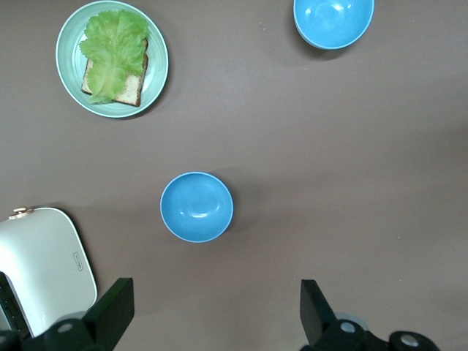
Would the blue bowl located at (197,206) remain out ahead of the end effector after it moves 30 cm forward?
Yes.

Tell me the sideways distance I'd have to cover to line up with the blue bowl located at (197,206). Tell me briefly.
Probably 6.7 cm to the left.

